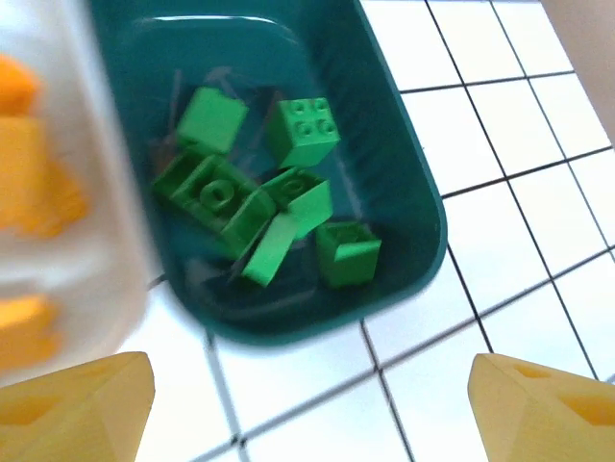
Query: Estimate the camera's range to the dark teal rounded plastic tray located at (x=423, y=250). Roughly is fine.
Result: about 23cm
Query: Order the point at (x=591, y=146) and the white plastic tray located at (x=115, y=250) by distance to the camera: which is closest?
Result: the white plastic tray located at (x=115, y=250)
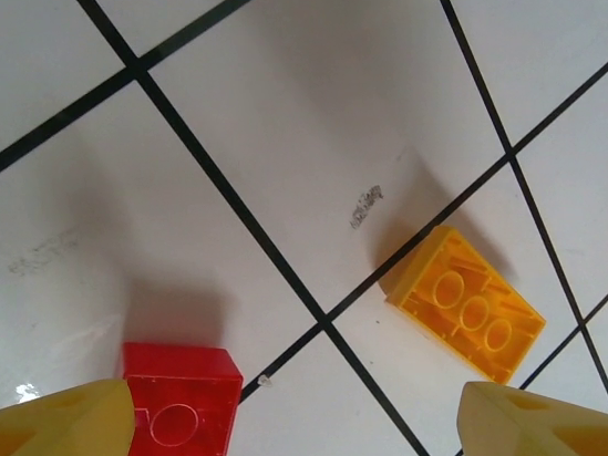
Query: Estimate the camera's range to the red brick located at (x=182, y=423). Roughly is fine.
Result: about 11cm
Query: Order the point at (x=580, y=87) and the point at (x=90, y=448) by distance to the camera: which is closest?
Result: the point at (x=90, y=448)
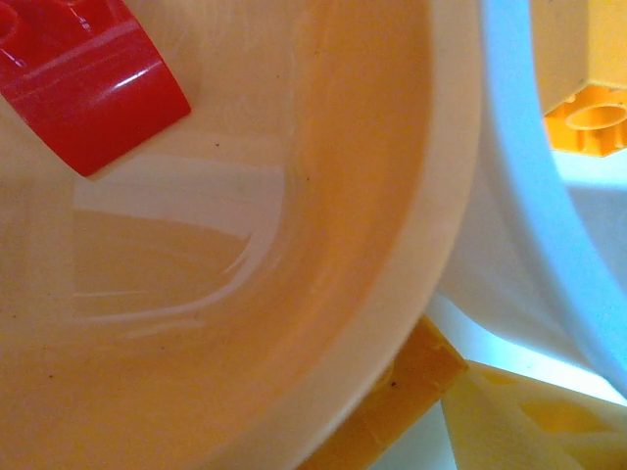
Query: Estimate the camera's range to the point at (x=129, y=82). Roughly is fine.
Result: about 9cm
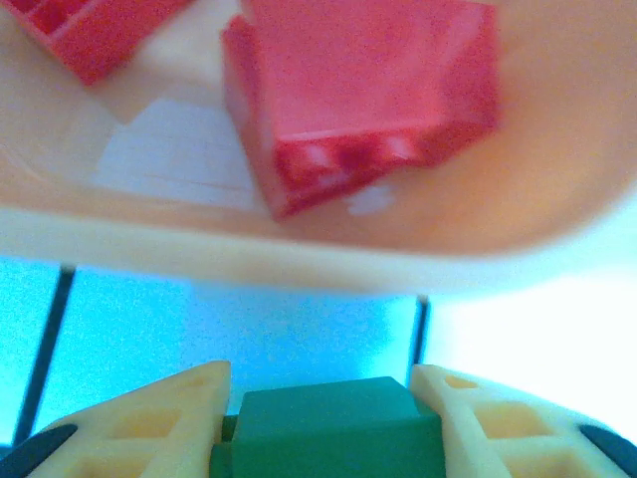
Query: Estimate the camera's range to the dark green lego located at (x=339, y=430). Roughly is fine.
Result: about 7cm
